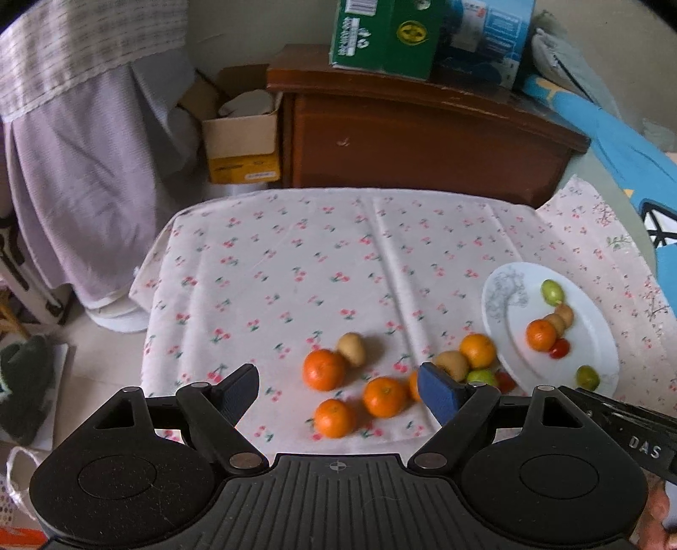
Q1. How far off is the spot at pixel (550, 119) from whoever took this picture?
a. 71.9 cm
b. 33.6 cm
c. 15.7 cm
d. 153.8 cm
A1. b

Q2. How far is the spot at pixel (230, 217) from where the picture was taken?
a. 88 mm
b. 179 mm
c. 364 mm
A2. c

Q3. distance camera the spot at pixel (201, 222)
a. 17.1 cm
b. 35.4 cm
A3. b

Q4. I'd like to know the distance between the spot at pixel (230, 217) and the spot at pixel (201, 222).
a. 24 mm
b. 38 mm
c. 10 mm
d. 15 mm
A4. b

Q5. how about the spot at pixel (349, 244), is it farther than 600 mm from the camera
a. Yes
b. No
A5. b

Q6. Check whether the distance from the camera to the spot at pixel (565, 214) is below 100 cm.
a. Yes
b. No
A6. a

